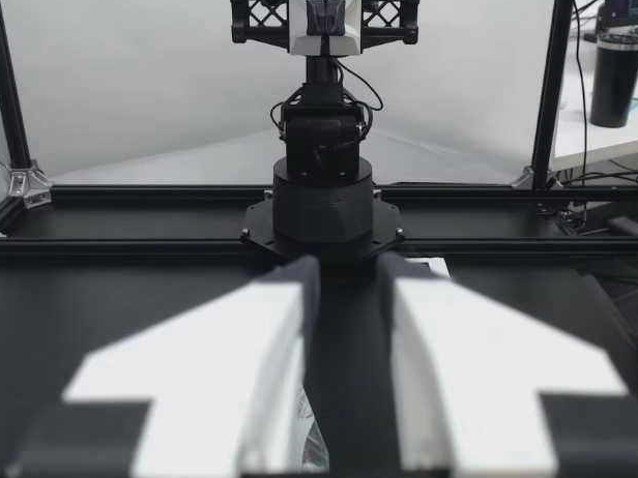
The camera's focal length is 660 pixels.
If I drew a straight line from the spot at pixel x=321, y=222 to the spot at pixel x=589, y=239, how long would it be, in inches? 12.8
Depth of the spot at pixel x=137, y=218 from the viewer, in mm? 861
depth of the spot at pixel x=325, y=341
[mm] 619
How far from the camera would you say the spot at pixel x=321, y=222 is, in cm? 68.3
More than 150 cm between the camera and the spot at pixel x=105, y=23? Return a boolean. false
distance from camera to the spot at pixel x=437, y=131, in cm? 98.7
